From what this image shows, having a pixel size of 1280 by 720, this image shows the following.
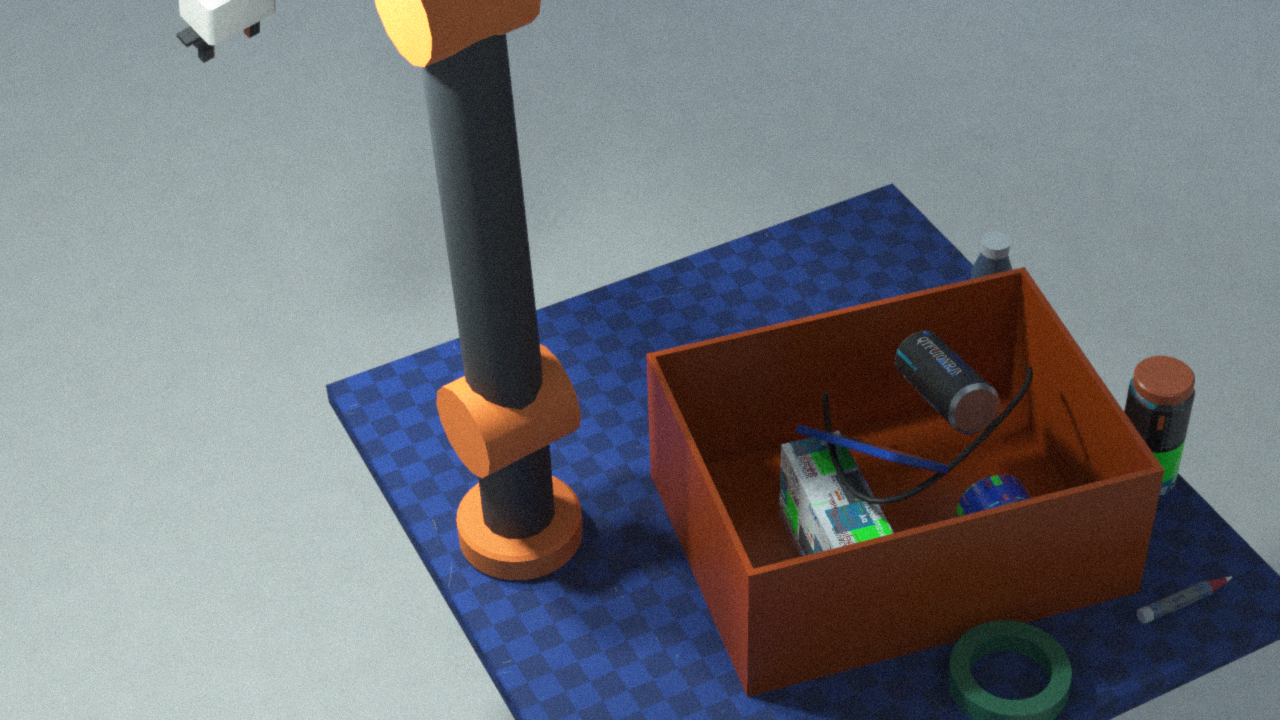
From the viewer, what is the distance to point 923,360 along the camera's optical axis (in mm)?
2024

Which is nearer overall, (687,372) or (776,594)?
(776,594)

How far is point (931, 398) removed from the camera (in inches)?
78.64

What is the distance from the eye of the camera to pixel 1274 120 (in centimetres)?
402.6

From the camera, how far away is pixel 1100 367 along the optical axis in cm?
353.8

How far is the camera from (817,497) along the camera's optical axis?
1977 mm

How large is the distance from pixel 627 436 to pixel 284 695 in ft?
3.618

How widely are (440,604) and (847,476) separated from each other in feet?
4.352

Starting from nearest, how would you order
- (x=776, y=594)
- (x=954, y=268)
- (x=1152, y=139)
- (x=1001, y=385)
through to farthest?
(x=776, y=594)
(x=1001, y=385)
(x=954, y=268)
(x=1152, y=139)

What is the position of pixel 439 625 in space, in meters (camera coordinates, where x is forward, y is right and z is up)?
(3.165, -0.304, -0.402)

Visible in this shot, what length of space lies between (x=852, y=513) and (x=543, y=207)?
2013mm

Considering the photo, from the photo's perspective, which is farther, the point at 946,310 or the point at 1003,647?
the point at 946,310

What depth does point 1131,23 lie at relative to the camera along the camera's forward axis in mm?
4277

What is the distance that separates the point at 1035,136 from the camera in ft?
13.155

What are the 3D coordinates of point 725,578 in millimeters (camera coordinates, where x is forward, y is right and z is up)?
(1914, 78, -200)

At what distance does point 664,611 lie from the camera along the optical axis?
2016 mm

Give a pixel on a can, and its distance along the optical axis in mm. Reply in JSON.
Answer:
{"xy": [947, 382], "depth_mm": 1977}

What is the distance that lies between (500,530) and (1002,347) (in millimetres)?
559
